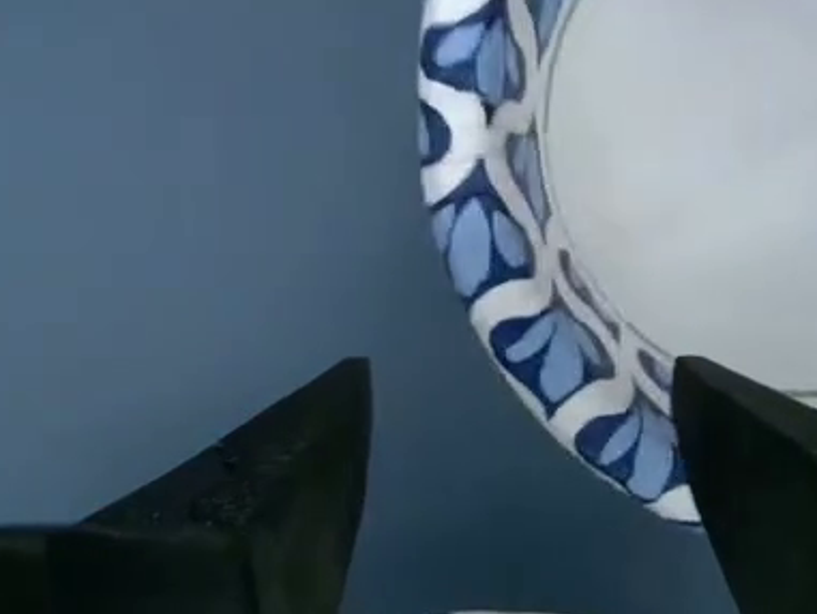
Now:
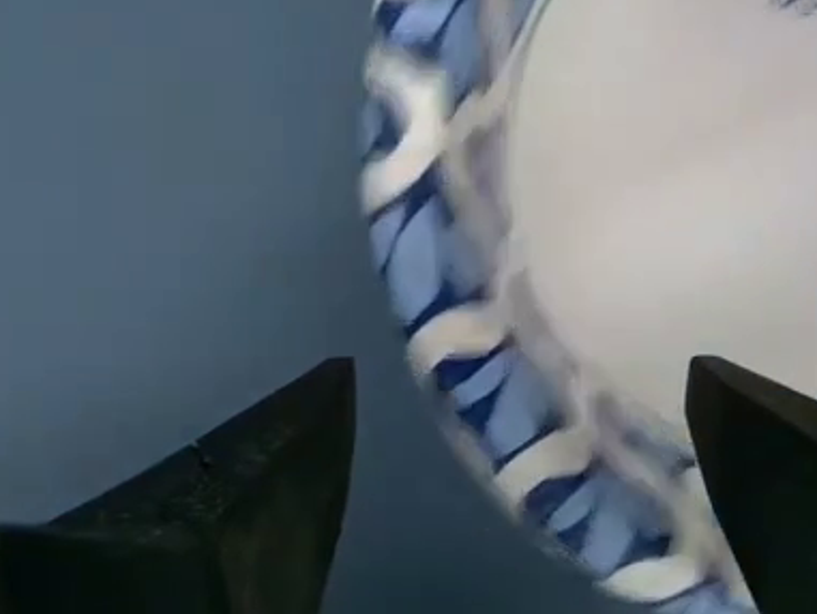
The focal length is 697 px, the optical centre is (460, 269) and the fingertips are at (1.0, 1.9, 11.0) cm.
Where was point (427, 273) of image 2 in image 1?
[482, 254]
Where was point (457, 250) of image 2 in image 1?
[506, 233]
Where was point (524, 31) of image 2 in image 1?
[551, 42]
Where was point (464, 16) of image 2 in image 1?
[492, 40]
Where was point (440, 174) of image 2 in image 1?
[486, 171]
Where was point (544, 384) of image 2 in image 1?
[588, 340]
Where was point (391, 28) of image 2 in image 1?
[433, 57]
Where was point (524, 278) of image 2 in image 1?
[567, 256]
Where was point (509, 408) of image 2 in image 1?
[557, 362]
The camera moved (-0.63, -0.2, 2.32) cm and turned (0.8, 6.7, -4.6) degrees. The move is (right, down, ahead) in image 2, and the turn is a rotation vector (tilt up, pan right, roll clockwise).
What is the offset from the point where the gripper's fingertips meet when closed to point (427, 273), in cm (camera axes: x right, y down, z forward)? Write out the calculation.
In image 1: (482, 254)
Lens distortion: small
With the camera's turn undone = (482, 254) rotated by (-0.8, -6.7, 4.6) degrees = (401, 262)
Parallax in x = 401 − 427 = -26 px
Pixels from centre = 401 − 460 = -59 px
Depth = (focal length × move right − pixels from centre × move ahead) / parallax = (697 × (-0.63) − (-59) × 2.32) / (-26) = (-439.11 − (-136.88)) / (-26) = -302.23 / (-26) = 11.6 cm
Right of the camera = (x − centre x) × depth / focal length = (427 − 460) × 11.6 / 697 = -0.5 cm
Down from the camera = (y − centre y) × depth / focal length = (273 − 269) × 11.6 / 697 = 0.1 cm
Offset = (right, down, depth) − fingertips = (-0.5, 0.1, 11.6) − (1.0, 1.9, 11.0) = (-1.5, -1.8, 0.6) cm
Would the fingertips close on that exact spot? maybe
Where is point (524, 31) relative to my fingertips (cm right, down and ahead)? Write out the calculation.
In image 1: (551, 42)
Lens distortion: small
With the camera's turn undone = (551, 42) rotated by (-0.8, -6.7, 4.6) degrees = (486, 60)
Parallax in x = 486 − 524 = -38 px
Pixels from centre = 486 − 460 = 26 px
Depth = (focal length × move right − pixels from centre × move ahead) / parallax = (697 × (-0.63) − 26 × 2.32) / (-38) = (-439.11 − 60.32) / (-38) = -499.43 / (-38) = 13.1 cm
Right of the camera = (x − centre x) × depth / focal length = (524 − 460) × 13.1 / 697 = 1.2 cm
Down from the camera = (y − centre y) × depth / focal length = (31 − 269) × 13.1 / 697 = -4.5 cm
Offset = (right, down, depth) − fingertips = (1.2, -4.5, 13.1) − (1.0, 1.9, 11.0) = (0.2, -6.4, 2.1) cm
Would the fingertips close on that exact spot? no
